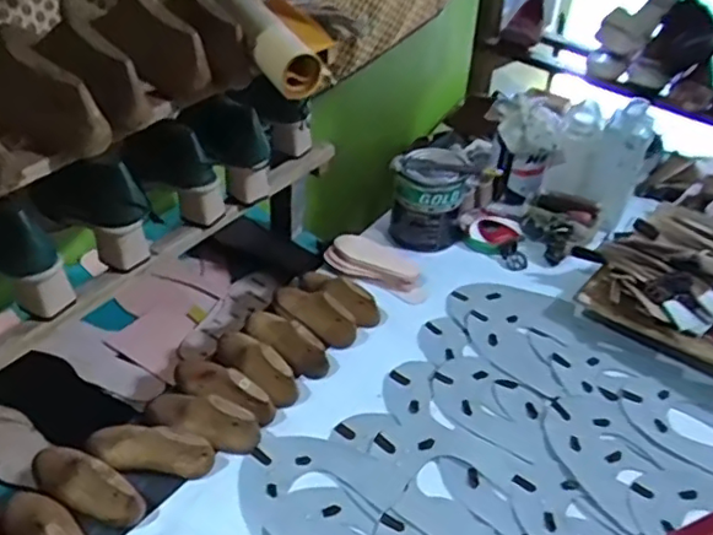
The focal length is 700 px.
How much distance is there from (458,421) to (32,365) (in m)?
0.631

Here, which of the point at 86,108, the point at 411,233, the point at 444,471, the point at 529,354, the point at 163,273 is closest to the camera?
the point at 86,108

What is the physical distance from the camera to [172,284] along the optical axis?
1.191 meters

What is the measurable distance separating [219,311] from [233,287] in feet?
0.282

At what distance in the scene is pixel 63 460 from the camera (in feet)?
2.388

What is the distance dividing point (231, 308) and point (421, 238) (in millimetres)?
333

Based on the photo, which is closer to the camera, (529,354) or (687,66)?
(529,354)

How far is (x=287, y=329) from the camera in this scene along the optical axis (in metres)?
0.865

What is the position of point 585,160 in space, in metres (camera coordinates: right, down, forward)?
(0.373, -0.174, 1.122)

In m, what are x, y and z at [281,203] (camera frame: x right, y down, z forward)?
(-0.136, -0.117, 1.272)

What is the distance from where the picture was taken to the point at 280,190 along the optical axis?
48.27 inches

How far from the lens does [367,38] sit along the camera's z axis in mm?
1756

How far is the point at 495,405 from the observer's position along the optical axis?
33.82 inches

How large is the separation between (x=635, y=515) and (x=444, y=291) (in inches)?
15.83

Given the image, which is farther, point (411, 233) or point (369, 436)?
point (411, 233)

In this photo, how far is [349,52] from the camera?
5.530ft

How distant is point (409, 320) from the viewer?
37.97 inches

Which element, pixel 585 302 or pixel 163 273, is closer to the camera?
pixel 585 302

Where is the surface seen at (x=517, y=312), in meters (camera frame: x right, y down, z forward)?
(0.231, 0.065, 0.997)

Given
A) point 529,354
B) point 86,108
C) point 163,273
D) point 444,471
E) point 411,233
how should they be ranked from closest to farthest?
point 86,108
point 444,471
point 529,354
point 411,233
point 163,273

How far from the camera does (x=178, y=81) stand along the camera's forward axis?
788mm

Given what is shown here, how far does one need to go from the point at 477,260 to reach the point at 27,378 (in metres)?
0.691

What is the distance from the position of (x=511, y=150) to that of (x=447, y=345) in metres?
0.365
